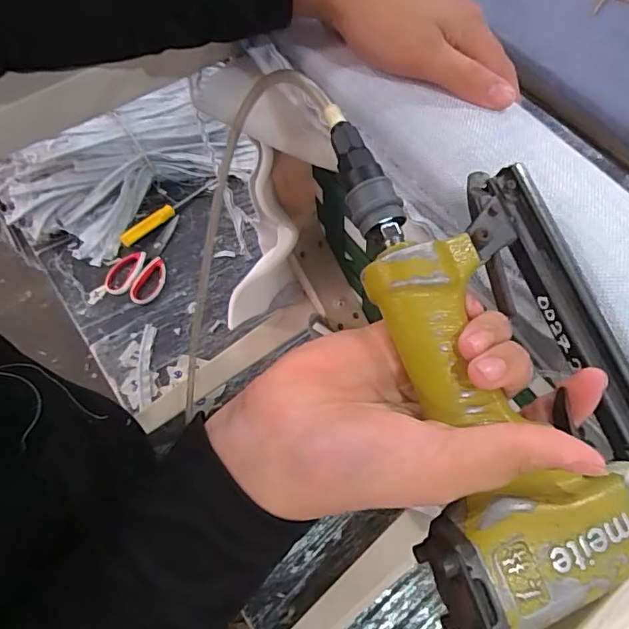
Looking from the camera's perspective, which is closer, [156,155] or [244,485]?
[244,485]

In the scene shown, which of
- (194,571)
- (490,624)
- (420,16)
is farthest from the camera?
(420,16)

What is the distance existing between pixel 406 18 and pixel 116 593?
0.373 metres

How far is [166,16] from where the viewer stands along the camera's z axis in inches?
14.63

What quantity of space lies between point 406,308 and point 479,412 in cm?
5.7

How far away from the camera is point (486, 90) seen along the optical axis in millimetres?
341

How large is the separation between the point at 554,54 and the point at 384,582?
138.7cm

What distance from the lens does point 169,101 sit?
1028mm

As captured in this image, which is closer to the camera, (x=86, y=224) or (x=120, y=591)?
(x=120, y=591)

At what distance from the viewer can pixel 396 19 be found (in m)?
0.330

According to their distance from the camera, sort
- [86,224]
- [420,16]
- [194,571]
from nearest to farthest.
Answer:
[194,571] < [420,16] < [86,224]

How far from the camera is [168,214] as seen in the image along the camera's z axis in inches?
40.11

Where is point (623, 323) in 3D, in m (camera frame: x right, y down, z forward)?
(0.163, 0.005, 0.271)

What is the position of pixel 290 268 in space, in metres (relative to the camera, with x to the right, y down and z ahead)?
(-0.034, -0.065, 0.731)

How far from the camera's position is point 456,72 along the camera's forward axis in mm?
338

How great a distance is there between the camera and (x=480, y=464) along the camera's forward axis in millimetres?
207

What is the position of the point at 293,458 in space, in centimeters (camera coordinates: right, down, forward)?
(-0.9, 6.0, 21.2)

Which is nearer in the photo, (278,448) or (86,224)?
(278,448)

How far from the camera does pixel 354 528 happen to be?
2.461 ft

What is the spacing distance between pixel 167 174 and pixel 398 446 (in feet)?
3.154

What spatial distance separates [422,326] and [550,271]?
0.080m

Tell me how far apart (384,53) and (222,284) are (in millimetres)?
661

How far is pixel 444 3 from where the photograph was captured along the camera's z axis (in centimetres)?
33.9
